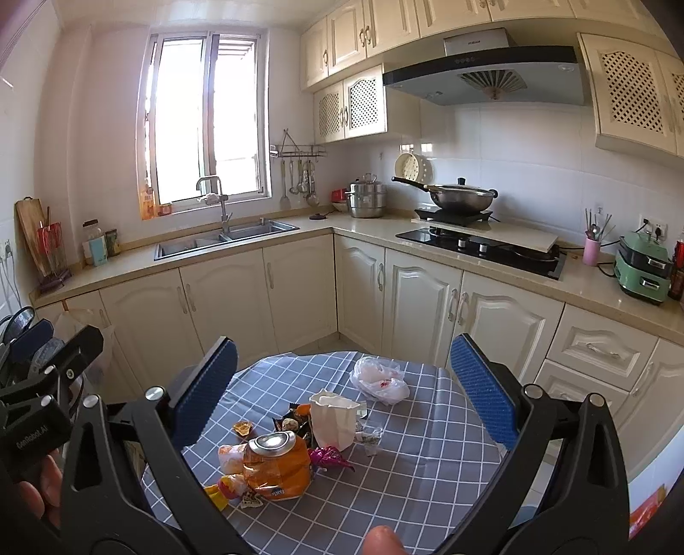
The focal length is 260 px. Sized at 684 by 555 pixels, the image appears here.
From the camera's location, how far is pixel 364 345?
5.118 ft

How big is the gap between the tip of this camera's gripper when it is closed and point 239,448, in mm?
316

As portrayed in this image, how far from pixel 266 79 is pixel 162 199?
1.13 meters

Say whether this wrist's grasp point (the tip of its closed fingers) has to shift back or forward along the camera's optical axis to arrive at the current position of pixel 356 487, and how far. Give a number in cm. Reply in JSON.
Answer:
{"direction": "forward", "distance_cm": 13.9}

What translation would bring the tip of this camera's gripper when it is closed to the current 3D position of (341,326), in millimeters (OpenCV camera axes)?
(-18, 380, 1589)

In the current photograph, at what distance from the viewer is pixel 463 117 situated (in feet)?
4.06

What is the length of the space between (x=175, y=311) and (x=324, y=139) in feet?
5.02

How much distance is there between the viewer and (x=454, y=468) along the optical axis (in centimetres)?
27.6

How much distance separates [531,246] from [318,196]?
160.9 centimetres

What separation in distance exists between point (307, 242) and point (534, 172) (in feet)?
4.17

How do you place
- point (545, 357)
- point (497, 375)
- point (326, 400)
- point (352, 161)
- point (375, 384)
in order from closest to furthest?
point (497, 375) → point (326, 400) → point (375, 384) → point (545, 357) → point (352, 161)

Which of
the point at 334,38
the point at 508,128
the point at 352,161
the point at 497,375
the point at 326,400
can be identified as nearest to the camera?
the point at 497,375

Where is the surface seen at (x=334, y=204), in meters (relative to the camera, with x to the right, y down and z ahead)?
(-0.070, -0.462, 2.040)

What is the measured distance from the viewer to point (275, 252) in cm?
132.2

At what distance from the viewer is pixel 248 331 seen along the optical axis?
4.338ft

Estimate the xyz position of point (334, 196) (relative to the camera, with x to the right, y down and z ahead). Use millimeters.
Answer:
(-73, -522, 2017)

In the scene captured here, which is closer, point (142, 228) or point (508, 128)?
point (508, 128)

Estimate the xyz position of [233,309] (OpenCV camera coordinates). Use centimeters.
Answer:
(-55.8, 23.2, 124.3)

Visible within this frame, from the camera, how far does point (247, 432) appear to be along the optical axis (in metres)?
0.35

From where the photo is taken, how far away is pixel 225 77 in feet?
4.74

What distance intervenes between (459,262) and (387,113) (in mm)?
960

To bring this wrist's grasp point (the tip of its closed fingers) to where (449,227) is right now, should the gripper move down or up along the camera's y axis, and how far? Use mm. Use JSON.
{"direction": "up", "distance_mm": 189}

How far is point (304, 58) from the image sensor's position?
61.49 inches

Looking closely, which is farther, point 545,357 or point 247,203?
point 247,203

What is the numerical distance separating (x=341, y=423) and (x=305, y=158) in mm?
1900

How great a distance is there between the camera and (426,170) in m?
1.56

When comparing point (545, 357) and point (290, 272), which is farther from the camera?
point (290, 272)
